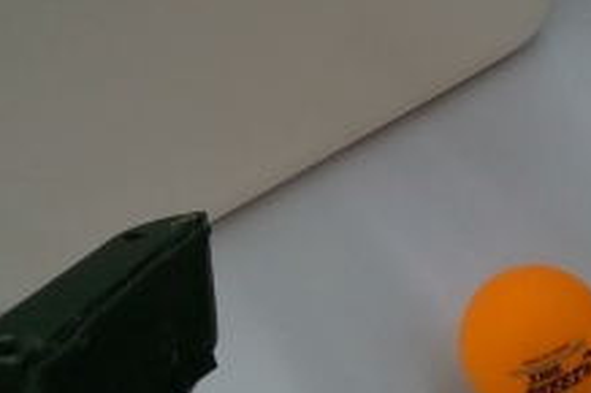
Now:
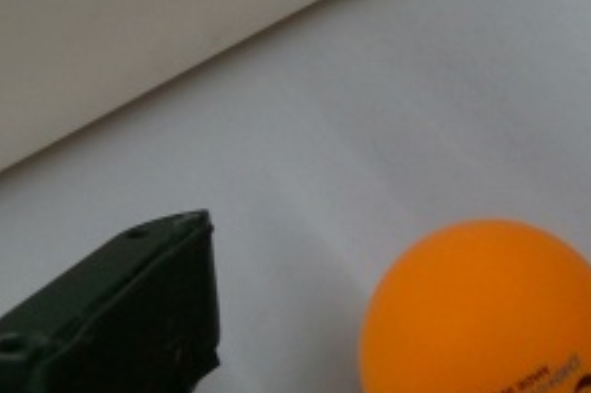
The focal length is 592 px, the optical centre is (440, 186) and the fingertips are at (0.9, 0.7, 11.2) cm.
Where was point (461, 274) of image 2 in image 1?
[520, 293]
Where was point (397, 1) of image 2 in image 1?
[464, 112]
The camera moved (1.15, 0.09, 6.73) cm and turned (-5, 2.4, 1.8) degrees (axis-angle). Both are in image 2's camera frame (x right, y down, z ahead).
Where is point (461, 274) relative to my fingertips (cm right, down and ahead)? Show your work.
In image 1: (520, 293)
Lens distortion: small
With the camera's turn undone = (520, 293) rotated by (5, -2.4, -1.8) degrees = (497, 238)
Shift in x = 497 − 461 = 36 px
Pixels from centre = 497 − 440 = 57 px
Depth = (focal length × move right − pixels from centre × move ahead) ÷ shift = (592 × 1.15 − 57 × 6.73) ÷ 36 = (680.8 − 383.61) ÷ 36 = 297.19 ÷ 36 = 8.3 cm
Right of the camera = (x − centre x) × depth ÷ focal length = (461 − 440) × 8.3 ÷ 592 = 0.3 cm
Down from the camera = (y − centre y) × depth ÷ focal length = (274 − 186) × 8.3 ÷ 592 = 1.2 cm
From the fingertips = (right, down, depth) − fingertips = (0.3, 1.2, 8.3) − (0.9, 0.7, 11.2) = (-0.6, 0.5, -2.9) cm
Between the fingers? maybe
